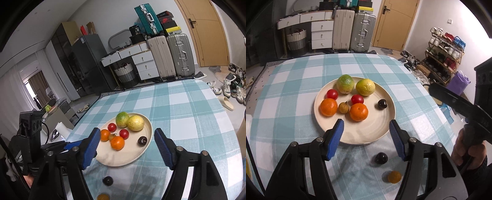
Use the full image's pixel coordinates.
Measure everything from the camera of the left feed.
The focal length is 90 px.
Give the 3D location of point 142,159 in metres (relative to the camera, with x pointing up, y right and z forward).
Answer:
(-0.130, 0.037, 0.206)

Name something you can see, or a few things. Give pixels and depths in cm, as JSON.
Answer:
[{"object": "loose dark fruit", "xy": [108, 180], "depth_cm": 16.5}]

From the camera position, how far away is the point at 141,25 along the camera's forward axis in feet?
3.742

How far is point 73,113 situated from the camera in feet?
5.268

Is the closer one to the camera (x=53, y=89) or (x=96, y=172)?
(x=96, y=172)

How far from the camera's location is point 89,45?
152.9 centimetres

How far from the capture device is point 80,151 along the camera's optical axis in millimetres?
70

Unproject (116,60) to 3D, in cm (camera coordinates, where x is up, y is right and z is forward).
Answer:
(83.7, -19.1, 155.0)

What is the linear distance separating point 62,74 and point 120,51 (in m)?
2.195

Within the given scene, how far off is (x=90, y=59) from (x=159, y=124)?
195.6 centimetres

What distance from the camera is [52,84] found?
8.028 ft

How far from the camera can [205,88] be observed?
0.297 m

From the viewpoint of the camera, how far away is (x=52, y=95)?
10.042ft

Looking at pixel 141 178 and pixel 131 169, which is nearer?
pixel 141 178

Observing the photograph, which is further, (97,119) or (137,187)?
(97,119)

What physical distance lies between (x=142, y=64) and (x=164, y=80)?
0.462 m

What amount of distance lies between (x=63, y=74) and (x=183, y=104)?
3.178 meters

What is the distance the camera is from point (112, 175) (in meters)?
0.194
